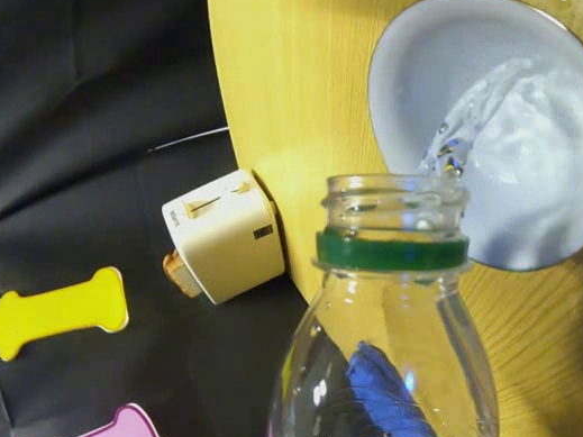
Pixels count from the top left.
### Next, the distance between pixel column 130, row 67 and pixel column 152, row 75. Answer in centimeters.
8.0 centimeters

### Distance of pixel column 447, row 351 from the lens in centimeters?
6.8 centimeters

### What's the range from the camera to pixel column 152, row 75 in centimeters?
77.9 centimeters

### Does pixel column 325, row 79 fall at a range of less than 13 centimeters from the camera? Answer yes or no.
no

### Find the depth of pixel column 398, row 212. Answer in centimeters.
7.4 centimeters

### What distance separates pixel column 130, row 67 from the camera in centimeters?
77.7 centimeters

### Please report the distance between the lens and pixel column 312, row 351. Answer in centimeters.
7.6 centimeters

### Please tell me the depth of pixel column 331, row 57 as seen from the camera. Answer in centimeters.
20.8 centimeters

